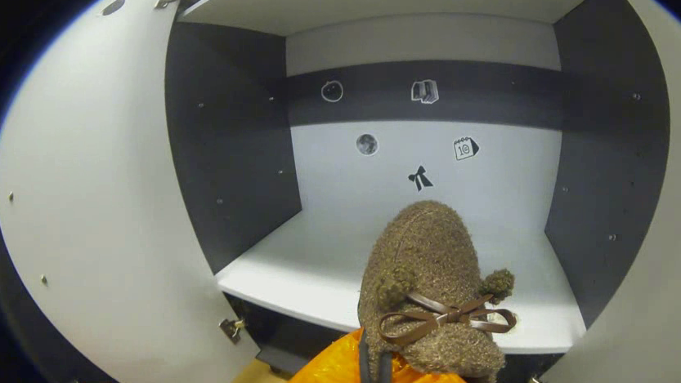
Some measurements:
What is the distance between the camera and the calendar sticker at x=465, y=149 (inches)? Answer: 15.1 inches
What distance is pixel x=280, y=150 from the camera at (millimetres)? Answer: 483 millimetres
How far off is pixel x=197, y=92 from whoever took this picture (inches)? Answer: 11.7 inches
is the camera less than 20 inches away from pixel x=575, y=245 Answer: yes
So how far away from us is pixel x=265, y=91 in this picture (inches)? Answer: 16.6 inches
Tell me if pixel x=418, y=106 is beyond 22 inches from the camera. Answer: no
